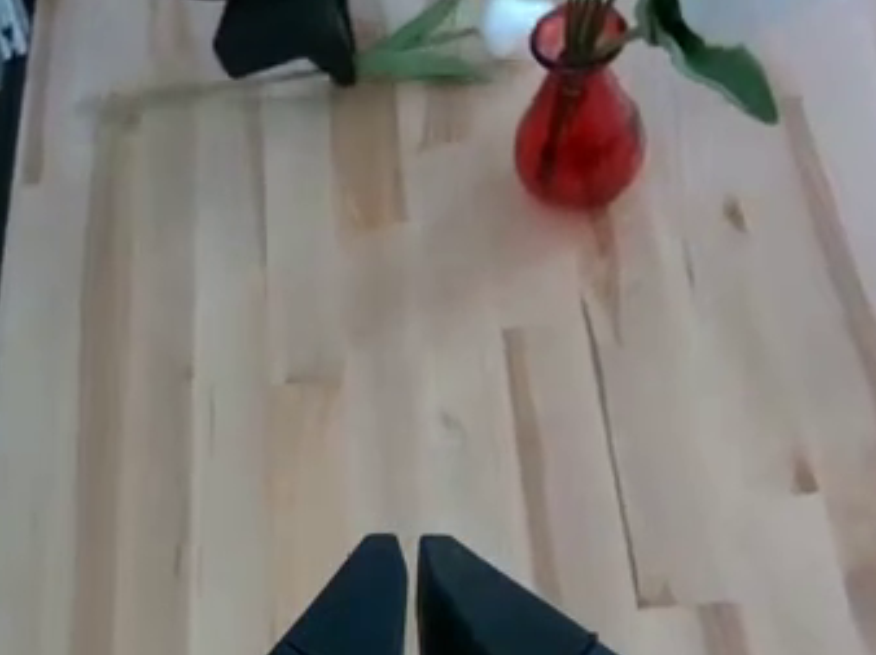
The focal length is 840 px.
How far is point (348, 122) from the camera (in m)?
0.525
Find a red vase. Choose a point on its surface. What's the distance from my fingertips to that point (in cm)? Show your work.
Where the fingertips would meet: pixel (428, 577), depth: about 10.9 cm
Red vase: pixel (584, 128), depth: about 42.0 cm
Forward = object depth - fingertip depth = 42.0 - 10.9 = 31.1 cm
Right of the fingertips: about 10.9 cm
Down from the fingertips: about -17.2 cm
Distance = sqrt(forward^2 + right^2 + down^2) = sqrt(31.1^2 + 10.9^2 + (-17.2)^2) = 37.2 cm
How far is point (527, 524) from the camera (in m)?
0.409
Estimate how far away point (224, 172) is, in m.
0.536
